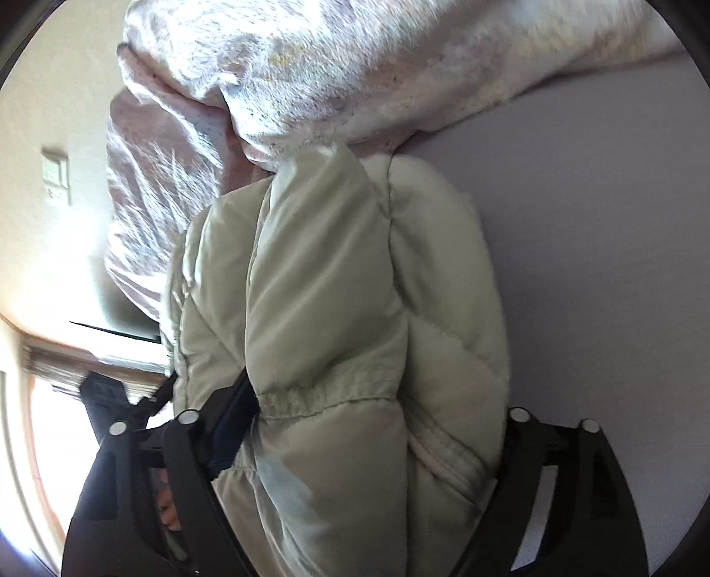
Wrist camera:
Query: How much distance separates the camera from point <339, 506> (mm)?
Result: about 61 millimetres
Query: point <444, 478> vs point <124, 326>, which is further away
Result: point <124, 326>
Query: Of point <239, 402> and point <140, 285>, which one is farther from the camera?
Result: point <140, 285>
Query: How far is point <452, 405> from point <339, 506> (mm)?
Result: about 46 millimetres
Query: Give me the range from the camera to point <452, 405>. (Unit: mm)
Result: about 75 millimetres
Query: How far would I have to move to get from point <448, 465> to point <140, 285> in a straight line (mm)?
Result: about 594 millimetres
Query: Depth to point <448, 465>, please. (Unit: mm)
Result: about 69 millimetres
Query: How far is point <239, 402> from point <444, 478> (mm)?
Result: about 72 millimetres
